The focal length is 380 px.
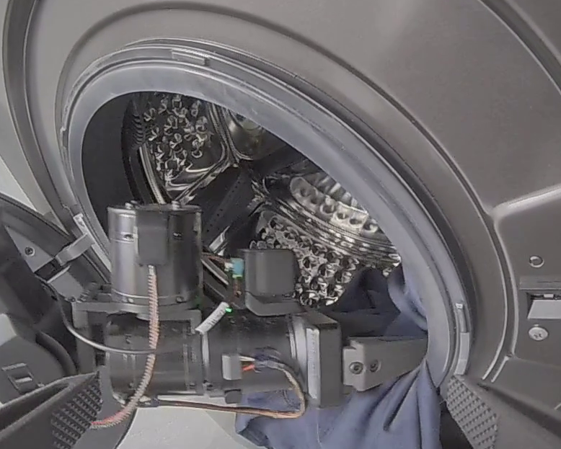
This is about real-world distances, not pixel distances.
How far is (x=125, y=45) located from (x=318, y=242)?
1.450ft

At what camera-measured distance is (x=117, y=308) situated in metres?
0.207

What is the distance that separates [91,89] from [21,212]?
0.212 m

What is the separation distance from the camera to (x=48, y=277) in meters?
0.341

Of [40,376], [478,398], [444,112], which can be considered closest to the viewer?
[478,398]

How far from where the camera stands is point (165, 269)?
20.4 centimetres

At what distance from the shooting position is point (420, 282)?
16.3 cm

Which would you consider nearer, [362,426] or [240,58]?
[240,58]

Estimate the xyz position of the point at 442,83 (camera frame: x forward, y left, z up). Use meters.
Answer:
(0.106, -0.051, 0.043)

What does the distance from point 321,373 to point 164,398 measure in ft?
0.312

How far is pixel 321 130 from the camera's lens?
136 mm

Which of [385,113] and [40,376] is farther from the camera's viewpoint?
[40,376]

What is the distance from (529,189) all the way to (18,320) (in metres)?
0.243

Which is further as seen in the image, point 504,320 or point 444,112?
point 504,320

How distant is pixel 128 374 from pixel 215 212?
345 mm

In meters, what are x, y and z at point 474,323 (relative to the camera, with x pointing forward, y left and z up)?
(0.162, -0.090, -0.047)

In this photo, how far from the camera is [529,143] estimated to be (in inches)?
4.03

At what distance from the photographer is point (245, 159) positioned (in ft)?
1.993

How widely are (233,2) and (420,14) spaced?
6.9 cm

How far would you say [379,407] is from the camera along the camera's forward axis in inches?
9.11

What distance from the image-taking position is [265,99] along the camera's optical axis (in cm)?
14.0

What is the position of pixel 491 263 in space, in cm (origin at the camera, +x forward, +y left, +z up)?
(14.1, -8.5, -1.7)

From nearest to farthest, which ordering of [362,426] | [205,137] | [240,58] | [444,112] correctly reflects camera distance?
[444,112] → [240,58] → [362,426] → [205,137]
